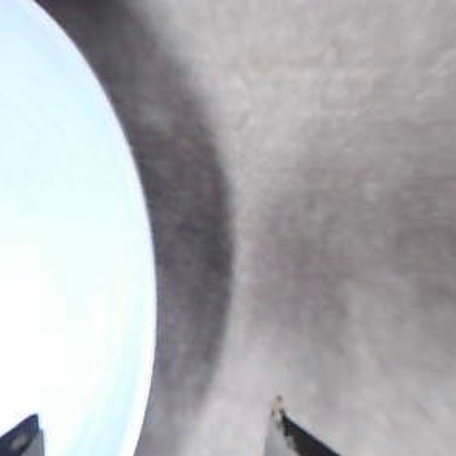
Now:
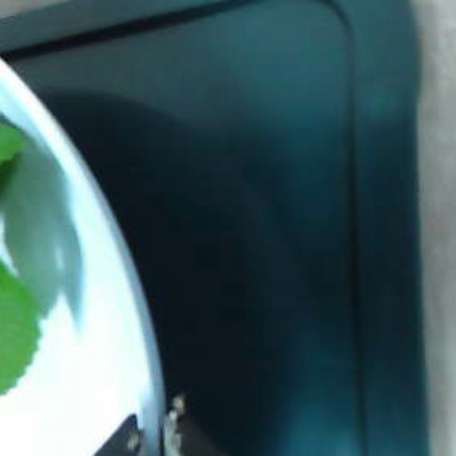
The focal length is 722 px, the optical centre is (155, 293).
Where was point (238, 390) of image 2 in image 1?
out of view
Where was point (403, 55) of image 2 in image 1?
out of view
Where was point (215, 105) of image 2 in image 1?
out of view
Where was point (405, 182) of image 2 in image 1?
out of view
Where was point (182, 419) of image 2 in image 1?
on the gripper
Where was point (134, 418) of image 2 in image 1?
on the gripper
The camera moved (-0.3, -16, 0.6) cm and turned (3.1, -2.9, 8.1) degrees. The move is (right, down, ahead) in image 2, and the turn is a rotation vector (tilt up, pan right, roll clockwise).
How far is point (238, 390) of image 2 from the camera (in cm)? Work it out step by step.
In image 1: out of view, so can't triangulate
Depth ≈ 17.2 cm
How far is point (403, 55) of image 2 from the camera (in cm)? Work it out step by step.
In image 1: out of view, so can't triangulate
Depth ≈ 15.2 cm
